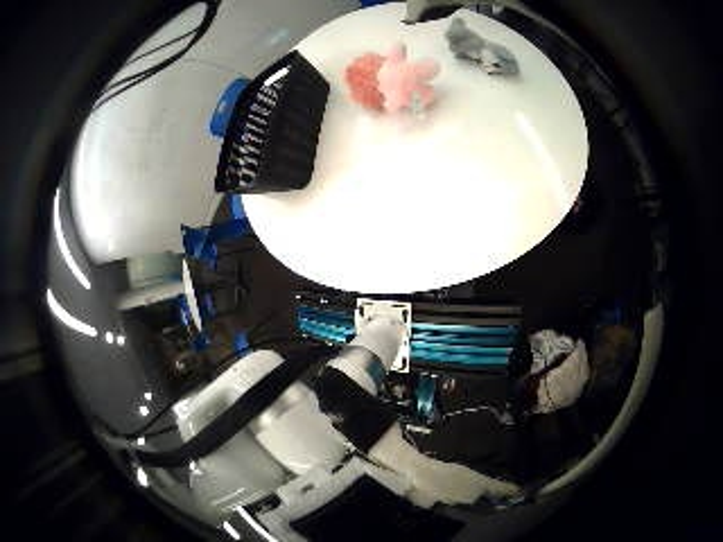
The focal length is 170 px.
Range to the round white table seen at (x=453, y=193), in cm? 22.9 cm.
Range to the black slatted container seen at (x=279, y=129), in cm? 23.8 cm.
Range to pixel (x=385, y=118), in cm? 25.5 cm.
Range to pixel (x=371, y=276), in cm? 31.7 cm.
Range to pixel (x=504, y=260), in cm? 20.5 cm.
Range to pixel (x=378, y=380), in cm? 22.4 cm.
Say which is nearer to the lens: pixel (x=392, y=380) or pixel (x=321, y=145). Pixel (x=321, y=145).
